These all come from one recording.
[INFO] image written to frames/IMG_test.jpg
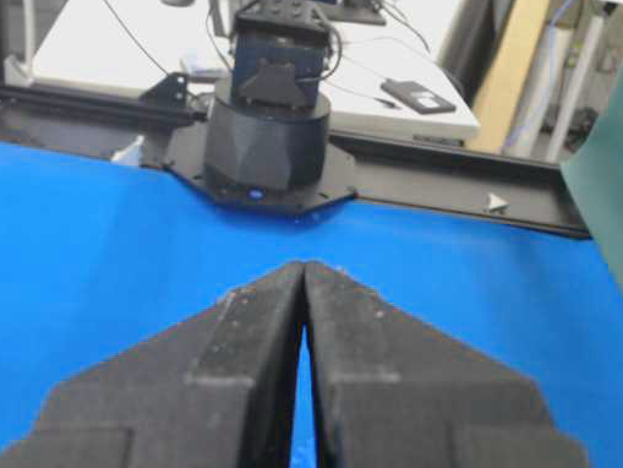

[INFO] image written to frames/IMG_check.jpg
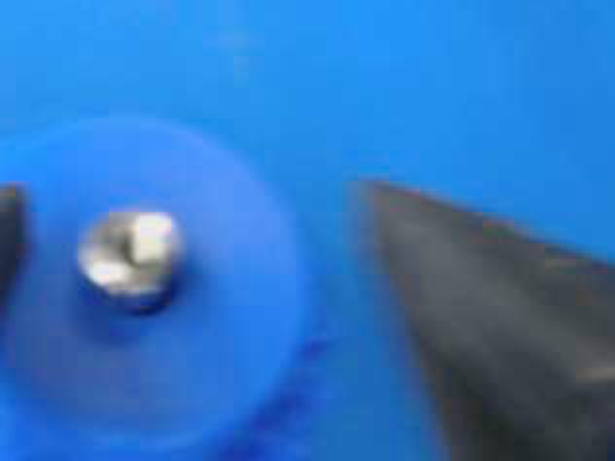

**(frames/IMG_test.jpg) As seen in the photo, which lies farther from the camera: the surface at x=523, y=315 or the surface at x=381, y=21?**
surface at x=381, y=21

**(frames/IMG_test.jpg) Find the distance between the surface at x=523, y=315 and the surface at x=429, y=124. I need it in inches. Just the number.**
18.8

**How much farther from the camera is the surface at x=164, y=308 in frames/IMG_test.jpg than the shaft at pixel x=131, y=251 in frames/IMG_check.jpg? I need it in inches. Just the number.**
17.9

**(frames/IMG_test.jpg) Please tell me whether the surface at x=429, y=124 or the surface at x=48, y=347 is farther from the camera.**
surface at x=429, y=124

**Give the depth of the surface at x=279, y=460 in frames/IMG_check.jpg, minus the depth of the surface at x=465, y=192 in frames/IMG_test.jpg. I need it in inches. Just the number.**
-29.1

